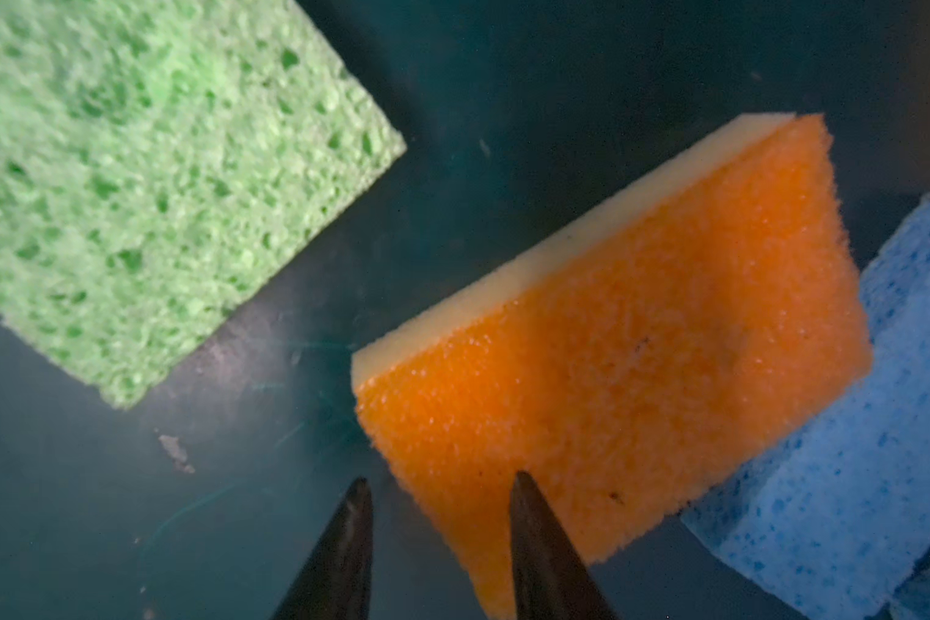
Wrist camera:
- Tap the orange sponge @ (x=624, y=357) on its side nearest the blue sponge @ (x=891, y=466). Does it scoot left or right as the camera sees it?
= left
- If a waterline drawn on the image rose steadily from its bottom edge, which of the orange sponge @ (x=624, y=357) or the blue sponge @ (x=891, y=466) would it reach first?
= the blue sponge
- In the camera's view, which way, right or left, should the orange sponge @ (x=624, y=357) be pushed to move it away from the gripper?
= right
